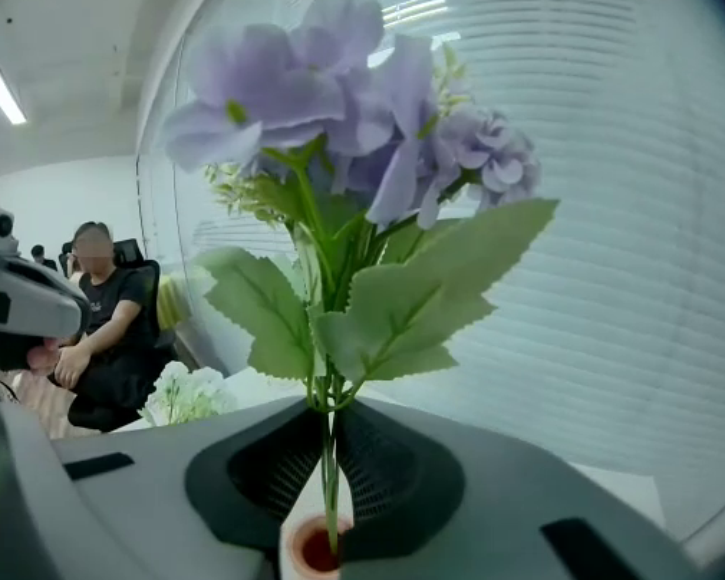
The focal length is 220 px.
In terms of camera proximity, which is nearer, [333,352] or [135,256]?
[333,352]

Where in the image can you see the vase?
[315, 550]

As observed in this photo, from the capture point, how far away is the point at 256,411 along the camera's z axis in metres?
0.078

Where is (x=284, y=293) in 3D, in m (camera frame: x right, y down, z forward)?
(-0.032, 0.001, 0.086)

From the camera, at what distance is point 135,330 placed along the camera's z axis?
691 millimetres

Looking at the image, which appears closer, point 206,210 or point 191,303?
point 206,210

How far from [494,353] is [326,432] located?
0.931 feet

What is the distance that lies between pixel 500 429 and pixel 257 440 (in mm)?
401

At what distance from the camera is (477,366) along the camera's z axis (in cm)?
30.5

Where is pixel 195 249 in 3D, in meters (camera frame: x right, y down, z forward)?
(-0.758, -0.195, 0.819)

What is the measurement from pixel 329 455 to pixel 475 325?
0.269m

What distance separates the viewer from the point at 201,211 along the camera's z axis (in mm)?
697

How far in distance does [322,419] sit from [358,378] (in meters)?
0.032

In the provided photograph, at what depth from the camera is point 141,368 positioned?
1.962 feet

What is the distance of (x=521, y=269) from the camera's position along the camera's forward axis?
24.6 centimetres

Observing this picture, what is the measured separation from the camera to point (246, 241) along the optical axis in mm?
550

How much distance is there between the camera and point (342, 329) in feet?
0.264

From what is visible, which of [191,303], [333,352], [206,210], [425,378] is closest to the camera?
[333,352]
